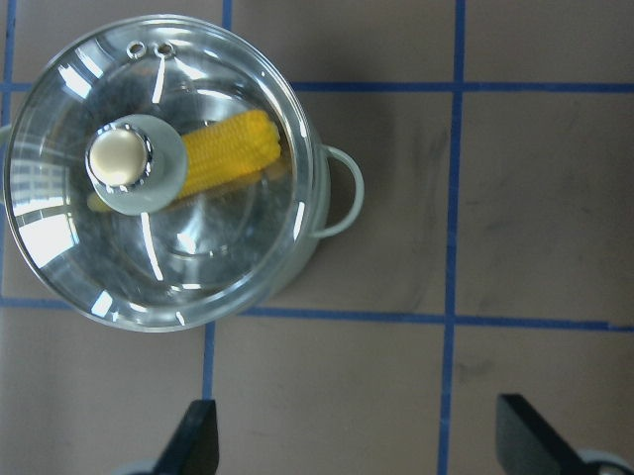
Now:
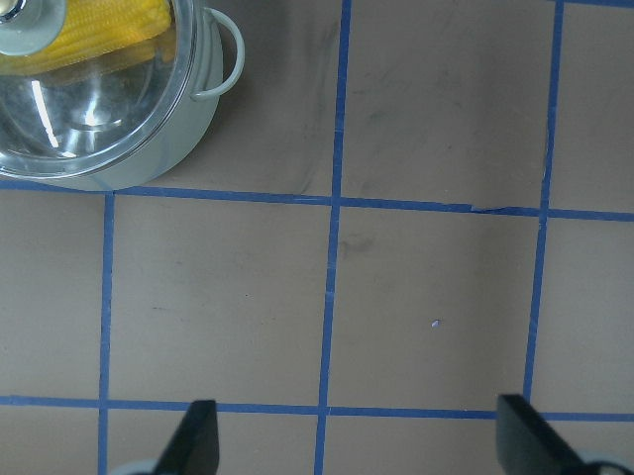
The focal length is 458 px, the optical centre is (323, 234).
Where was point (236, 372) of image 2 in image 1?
out of view
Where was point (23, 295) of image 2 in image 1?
[124, 417]
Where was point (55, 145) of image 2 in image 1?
[160, 278]
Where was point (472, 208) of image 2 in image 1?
[609, 325]
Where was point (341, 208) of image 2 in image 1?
[456, 327]
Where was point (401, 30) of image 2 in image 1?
[518, 133]
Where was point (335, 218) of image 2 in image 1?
[449, 337]
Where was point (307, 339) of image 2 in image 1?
[420, 474]
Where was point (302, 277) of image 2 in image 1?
[414, 404]
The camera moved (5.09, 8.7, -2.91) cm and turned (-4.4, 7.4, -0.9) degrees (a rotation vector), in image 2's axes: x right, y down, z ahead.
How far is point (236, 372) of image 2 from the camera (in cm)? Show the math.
Match in image 1: out of view, so can't triangulate
Estimated depth: about 51.0 cm
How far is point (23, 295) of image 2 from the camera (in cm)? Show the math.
Match in image 1: (124, 417)
Lens distortion: small
Without the rotation = (124, 417) rotated by (4.4, -7.4, 0.9) degrees = (53, 384)
Disparity in y = 384 - 295 = 89 px
Pixels from centre = 384 - 234 = 150 px
Depth = (focal length * move down - pixels from centre * move ahead) / disparity = (458 * 8.7 - 150 * (-2.91)) / 89 = (3984.6 - (-436.5)) / 89 = 4421.1 / 89 = 49.7 cm
